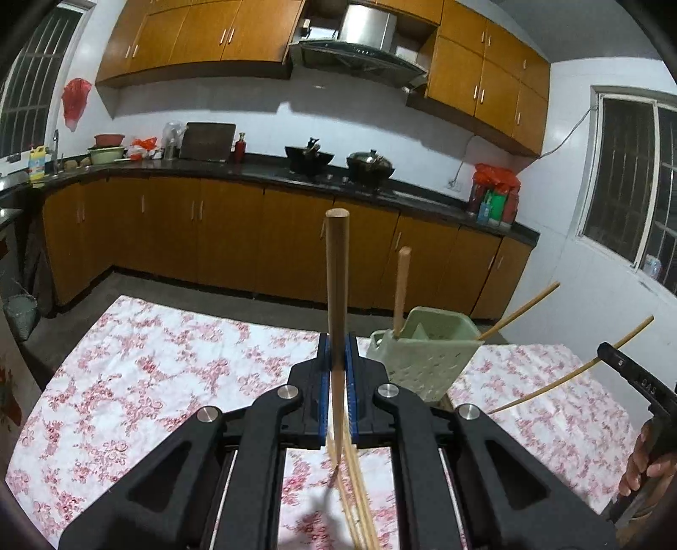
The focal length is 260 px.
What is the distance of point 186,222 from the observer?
1329mm

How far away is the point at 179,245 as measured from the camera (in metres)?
1.383

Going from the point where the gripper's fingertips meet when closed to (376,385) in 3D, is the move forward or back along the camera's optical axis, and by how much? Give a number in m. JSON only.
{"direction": "back", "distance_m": 0.048}

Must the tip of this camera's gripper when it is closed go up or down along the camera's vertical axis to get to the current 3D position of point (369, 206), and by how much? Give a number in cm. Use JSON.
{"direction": "up", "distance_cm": 41.3}

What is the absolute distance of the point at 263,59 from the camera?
112.6 centimetres

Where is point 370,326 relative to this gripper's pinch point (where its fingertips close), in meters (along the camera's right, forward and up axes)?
(0.203, 1.481, -0.292)

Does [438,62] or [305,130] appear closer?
[438,62]

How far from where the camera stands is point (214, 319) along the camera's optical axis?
0.422 metres

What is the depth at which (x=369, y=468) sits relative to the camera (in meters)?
0.243

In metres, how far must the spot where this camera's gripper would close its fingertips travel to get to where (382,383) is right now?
0.049

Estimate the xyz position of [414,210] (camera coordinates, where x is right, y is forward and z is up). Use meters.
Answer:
(0.442, 1.431, 0.373)

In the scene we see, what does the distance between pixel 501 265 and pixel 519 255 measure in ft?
0.637

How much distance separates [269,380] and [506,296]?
2.043 meters

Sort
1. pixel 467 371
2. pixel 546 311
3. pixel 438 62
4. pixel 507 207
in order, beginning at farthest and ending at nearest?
1. pixel 507 207
2. pixel 546 311
3. pixel 438 62
4. pixel 467 371

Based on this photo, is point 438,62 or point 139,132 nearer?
point 438,62

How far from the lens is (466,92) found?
1288mm

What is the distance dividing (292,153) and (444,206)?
3.798ft

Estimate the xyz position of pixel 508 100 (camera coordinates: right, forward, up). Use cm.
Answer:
(126.9, 129.4, 129.3)

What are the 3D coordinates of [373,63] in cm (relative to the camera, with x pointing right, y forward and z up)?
(22.0, 121.4, 130.6)

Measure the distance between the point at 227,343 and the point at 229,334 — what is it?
0.025 meters

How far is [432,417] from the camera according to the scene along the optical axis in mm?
63

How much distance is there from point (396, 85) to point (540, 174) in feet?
4.401

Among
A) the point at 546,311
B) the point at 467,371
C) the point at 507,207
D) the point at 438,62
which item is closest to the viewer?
the point at 467,371

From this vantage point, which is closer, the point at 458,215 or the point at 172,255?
the point at 172,255

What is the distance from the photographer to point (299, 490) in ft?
0.666

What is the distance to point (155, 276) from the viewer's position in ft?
4.920

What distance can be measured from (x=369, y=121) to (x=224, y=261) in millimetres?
1409
